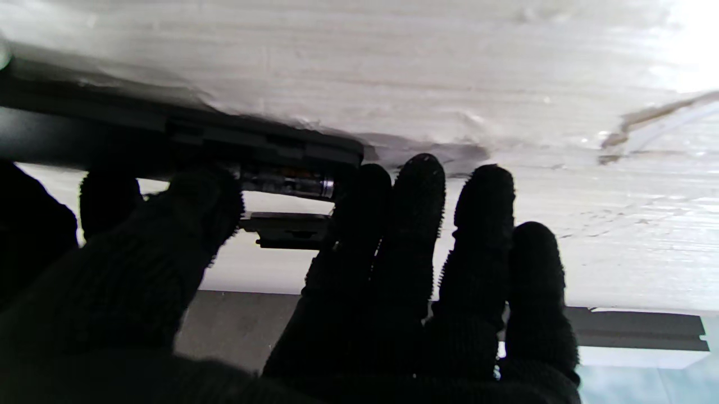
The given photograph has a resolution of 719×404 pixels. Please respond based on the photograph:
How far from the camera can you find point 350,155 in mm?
96

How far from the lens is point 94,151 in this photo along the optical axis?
9.5 cm

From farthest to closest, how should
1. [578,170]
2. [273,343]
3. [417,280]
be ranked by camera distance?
[273,343] → [578,170] → [417,280]

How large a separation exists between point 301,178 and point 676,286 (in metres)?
0.378

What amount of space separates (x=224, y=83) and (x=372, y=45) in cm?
4.0

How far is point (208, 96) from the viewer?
84 mm

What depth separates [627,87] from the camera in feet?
0.247

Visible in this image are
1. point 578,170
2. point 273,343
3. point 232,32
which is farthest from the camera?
point 273,343

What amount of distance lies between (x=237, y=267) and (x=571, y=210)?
26.2cm

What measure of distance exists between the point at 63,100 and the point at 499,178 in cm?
12.6

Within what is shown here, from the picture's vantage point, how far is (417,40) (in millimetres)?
66

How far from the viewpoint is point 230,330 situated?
470 mm

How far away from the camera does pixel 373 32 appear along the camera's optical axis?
2.54 inches

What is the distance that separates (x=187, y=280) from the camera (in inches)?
2.58

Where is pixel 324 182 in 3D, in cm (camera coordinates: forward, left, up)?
(10.3, 1.1, 0.7)

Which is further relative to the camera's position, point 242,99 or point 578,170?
point 578,170

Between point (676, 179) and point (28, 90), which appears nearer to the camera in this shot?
point (28, 90)

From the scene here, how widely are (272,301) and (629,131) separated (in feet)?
1.606

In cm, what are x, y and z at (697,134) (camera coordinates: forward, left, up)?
(9.0, -10.2, 2.1)

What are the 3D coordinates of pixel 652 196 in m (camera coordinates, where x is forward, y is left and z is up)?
(0.127, -0.123, 0.003)

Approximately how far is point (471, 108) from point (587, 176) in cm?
6.4

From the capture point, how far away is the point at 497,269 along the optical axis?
0.092 metres

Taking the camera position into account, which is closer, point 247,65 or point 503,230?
point 247,65
